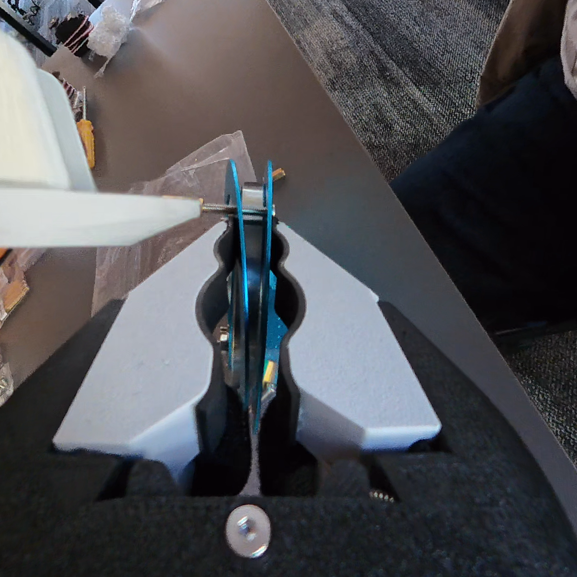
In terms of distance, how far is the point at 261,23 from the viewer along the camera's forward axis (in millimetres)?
324

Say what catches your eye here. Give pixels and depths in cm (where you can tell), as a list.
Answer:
- small brass standoff (201, 203)
- grey bench (195, 82): 34.4 cm

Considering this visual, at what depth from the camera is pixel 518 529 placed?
59 millimetres

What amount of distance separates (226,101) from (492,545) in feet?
1.09

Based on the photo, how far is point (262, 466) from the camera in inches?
8.05

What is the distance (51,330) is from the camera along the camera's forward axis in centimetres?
32.7

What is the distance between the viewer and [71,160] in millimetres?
132

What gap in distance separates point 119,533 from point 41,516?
0.01 metres

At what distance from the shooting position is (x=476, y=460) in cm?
6.7

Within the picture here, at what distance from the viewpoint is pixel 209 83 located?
0.33m

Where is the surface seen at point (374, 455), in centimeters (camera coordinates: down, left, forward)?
(2.7, -1.3, 6.7)

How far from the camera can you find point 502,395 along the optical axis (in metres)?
0.17

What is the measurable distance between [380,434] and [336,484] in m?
0.01

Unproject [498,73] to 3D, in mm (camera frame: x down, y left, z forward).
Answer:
(-252, -240, 456)

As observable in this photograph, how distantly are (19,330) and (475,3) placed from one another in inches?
55.10
